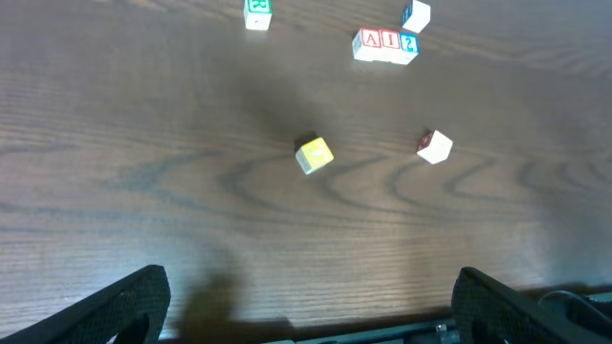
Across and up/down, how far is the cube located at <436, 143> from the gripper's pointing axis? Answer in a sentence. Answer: Shift 6.7 in right and 2.9 in down.
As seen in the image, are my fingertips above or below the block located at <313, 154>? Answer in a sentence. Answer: The fingertips appear below the block located at <313, 154> in the image.
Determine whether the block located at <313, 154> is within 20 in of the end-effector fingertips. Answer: yes
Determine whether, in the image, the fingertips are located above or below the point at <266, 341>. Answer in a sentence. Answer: In the image, the fingertips are above the point at <266, 341>.
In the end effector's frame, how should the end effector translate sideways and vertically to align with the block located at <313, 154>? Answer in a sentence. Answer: You'd move 0.2 in right and 2.6 in down.
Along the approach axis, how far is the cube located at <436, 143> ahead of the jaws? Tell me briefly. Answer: About 12.5 in.
